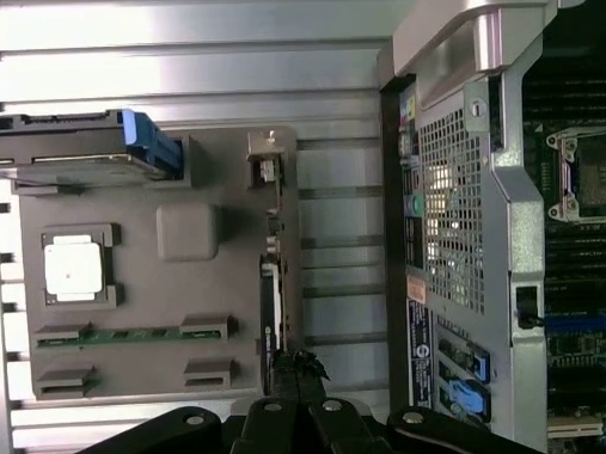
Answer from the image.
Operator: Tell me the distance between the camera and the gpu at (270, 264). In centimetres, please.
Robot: 30.2
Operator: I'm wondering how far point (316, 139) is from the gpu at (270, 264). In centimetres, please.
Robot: 12.7
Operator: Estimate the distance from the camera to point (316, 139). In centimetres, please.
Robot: 38.1
